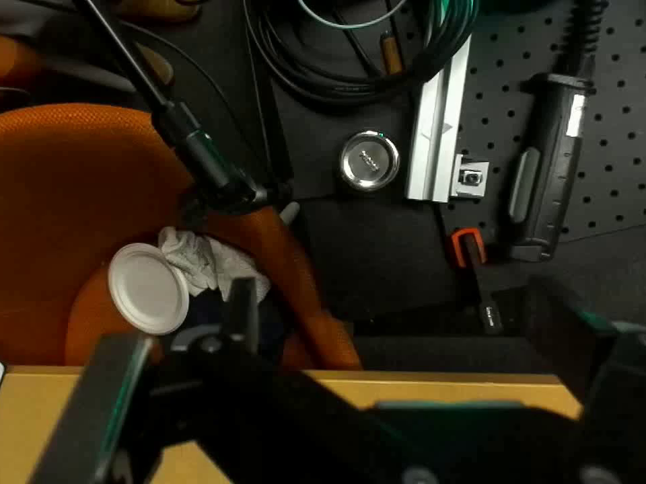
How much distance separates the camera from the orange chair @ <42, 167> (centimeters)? 57.0 centimeters
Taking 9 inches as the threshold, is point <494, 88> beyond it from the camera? Yes
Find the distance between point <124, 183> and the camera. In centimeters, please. 59.9 centimeters
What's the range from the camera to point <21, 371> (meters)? 0.615 meters
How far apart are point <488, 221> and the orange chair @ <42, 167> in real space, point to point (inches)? 20.1 inches
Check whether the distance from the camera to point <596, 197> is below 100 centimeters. Yes
